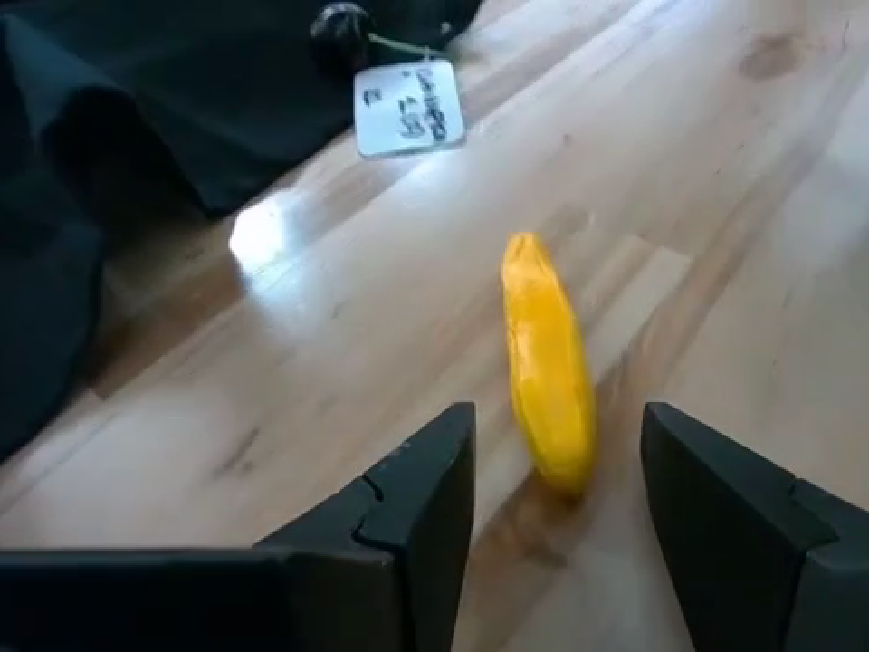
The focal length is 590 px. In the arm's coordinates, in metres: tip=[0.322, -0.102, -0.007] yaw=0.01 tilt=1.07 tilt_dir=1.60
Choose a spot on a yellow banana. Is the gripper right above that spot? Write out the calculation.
Yellow banana: pixel (551, 386)
Where the gripper would land: (570, 433)
Gap right in the image ~ -0.004 m
Gap up in the image ~ 0.007 m
Image right, in the arm's axes = (cos(yaw), sin(yaw)) = (cos(0.01), sin(0.01)) = (1.000, 0.010)
Image up, in the arm's axes = (-sin(yaw), cos(yaw)) = (-0.010, 1.000)
Move = gap right * image right + gap up * image up = -0.004 * (1.000, 0.010) + 0.007 * (-0.010, 1.000) = (-0.004, 0.007) m
Target = tip + move = (0.322, -0.102) + (-0.004, 0.007) = (0.318, -0.095) m
Length of the move = sqrt((-0.004)**2 + 0.007**2) = 0.008 m
Lined up (within 0.02 m)? 0.008 < 0.02, so yes
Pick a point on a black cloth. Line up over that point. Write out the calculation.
Black cloth: pixel (176, 84)
Where the gripper would land: (570, 433)
Gap right in the image ~ -0.128 m
Gap up in the image ~ 0.140 m
Image right, in the arm's axes = (cos(yaw), sin(yaw)) = (cos(0.01), sin(0.01)) = (1.000, 0.010)
Image up, in the arm's axes = (-sin(yaw), cos(yaw)) = (-0.010, 1.000)
Move = gap right * image right + gap up * image up = -0.128 * (1.000, 0.010) + 0.140 * (-0.010, 1.000) = (-0.129, 0.139) m
Target = tip + move = (0.322, -0.102) + (-0.129, 0.139) = (0.193, 0.037) m
Length of the move = sqrt((-0.129)**2 + 0.139**2) = 0.190 m
Lined up already (within 0.02 m)? 0.190 >= 0.02, so no
